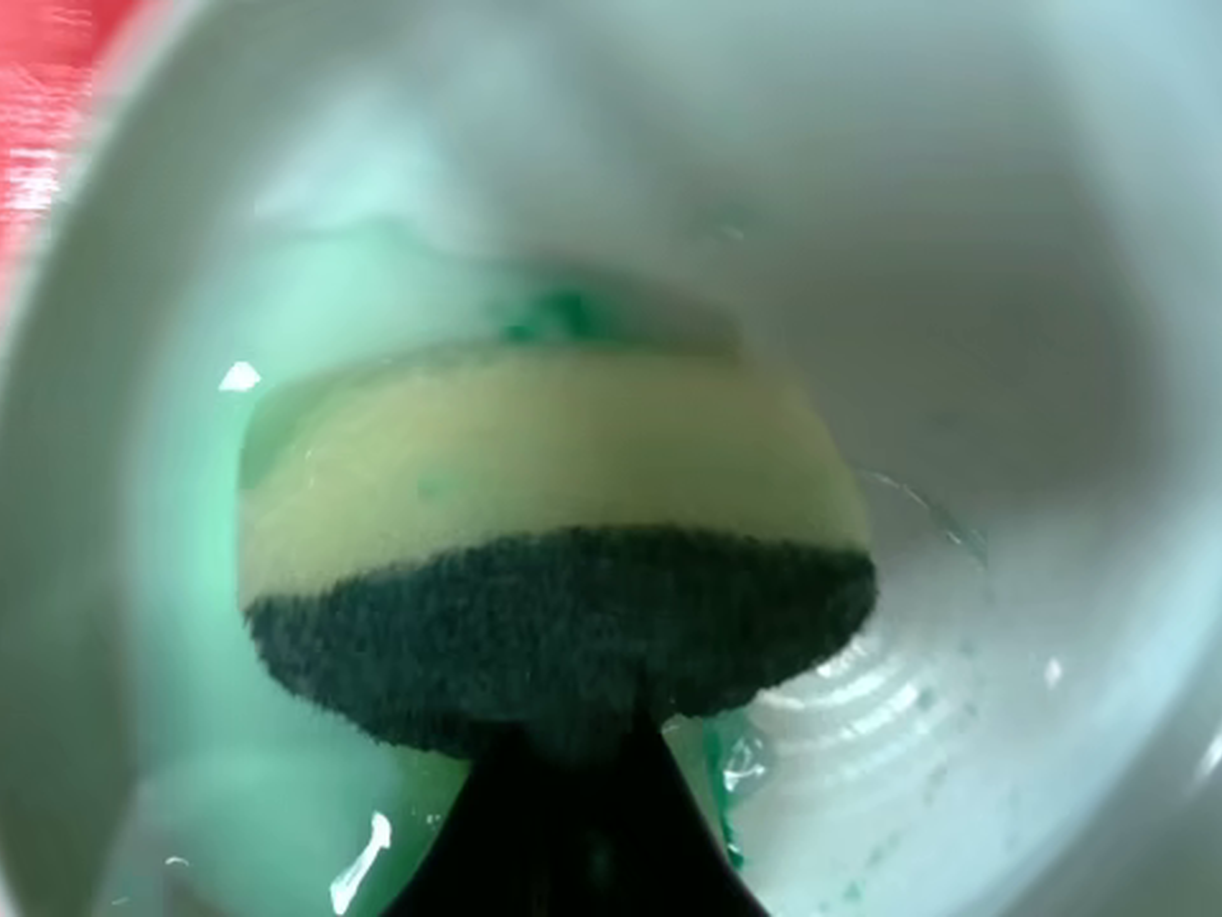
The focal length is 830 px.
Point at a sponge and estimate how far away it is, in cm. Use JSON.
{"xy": [556, 531], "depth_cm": 8.7}
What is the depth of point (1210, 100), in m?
0.095
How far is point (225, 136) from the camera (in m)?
0.074
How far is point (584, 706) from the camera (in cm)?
8.8
